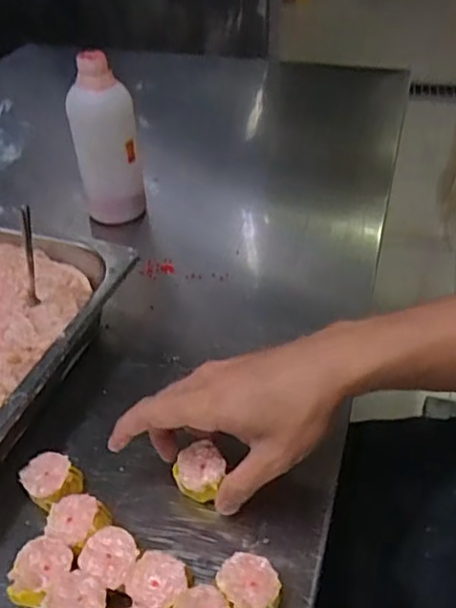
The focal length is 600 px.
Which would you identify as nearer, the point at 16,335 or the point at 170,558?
the point at 170,558

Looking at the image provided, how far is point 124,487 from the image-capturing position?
1.473 feet

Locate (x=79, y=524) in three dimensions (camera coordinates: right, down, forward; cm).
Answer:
(-9.9, 14.8, 39.5)

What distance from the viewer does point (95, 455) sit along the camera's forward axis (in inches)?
18.48

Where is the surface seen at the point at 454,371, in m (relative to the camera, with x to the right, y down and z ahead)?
(0.146, 0.044, 0.381)

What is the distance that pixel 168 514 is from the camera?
0.430 metres

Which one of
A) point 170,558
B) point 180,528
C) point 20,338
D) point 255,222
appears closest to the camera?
point 170,558

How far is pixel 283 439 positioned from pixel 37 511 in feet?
0.628

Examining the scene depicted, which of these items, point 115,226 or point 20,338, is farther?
point 115,226

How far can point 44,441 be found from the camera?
1.762ft

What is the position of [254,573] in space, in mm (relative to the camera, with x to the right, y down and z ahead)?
(17, 168, 364)

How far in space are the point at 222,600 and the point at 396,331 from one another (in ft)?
0.647

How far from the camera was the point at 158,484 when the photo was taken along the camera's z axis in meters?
0.449

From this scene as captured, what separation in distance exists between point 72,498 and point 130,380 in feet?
0.473

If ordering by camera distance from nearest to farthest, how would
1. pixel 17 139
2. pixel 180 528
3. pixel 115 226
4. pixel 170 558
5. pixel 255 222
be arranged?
1. pixel 170 558
2. pixel 180 528
3. pixel 115 226
4. pixel 17 139
5. pixel 255 222

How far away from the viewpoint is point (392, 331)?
0.379 metres

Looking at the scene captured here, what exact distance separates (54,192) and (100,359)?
38.2 centimetres

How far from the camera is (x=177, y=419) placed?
0.389m

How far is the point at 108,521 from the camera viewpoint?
40.0cm

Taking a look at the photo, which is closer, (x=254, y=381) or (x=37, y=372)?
(x=254, y=381)

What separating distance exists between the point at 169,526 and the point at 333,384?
16.1cm

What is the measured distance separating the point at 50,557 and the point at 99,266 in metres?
0.286

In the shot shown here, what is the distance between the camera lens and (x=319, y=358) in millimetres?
381
